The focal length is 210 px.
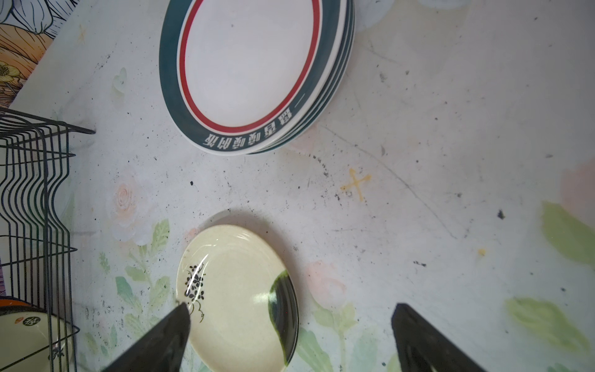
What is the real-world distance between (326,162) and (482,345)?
6.58 inches

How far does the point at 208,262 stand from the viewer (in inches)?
9.17

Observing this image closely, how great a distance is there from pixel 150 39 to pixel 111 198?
22.0cm

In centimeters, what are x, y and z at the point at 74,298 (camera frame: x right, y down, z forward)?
(-38.8, 16.9, 37.1)

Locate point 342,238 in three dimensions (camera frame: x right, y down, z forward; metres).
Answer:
(0.045, 0.034, 0.181)

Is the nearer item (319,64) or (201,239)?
(319,64)

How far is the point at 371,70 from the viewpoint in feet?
0.553

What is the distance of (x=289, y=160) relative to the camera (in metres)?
0.199

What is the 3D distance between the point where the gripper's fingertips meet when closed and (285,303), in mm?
103

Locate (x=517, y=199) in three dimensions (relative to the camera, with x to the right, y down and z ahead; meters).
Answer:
(0.148, 0.001, 0.136)

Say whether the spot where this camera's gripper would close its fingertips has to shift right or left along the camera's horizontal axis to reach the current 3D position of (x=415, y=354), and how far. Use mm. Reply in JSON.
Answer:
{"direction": "right", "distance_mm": 48}

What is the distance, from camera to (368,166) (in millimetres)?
171

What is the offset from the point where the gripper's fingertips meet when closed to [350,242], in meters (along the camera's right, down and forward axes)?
(0.052, -0.014, 0.084)

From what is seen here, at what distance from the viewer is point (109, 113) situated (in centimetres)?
31.5

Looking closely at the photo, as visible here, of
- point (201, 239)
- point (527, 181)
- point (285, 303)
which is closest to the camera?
point (527, 181)

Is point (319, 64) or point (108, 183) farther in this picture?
point (108, 183)

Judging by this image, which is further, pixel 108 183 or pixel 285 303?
pixel 108 183

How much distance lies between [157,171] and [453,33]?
326 millimetres

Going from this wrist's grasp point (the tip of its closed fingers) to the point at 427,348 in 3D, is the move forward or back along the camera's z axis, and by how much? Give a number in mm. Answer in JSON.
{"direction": "back", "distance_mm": 25}

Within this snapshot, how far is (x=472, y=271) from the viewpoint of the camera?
14.6cm

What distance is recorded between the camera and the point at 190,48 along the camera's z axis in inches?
8.02

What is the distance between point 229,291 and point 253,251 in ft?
0.179

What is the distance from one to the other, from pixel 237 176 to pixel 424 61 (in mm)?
186

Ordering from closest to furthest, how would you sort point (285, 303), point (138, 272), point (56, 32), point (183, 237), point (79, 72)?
1. point (285, 303)
2. point (183, 237)
3. point (138, 272)
4. point (79, 72)
5. point (56, 32)

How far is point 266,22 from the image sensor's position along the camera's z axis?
173mm

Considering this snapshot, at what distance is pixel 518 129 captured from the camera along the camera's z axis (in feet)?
0.444

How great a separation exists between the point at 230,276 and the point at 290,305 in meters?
0.076
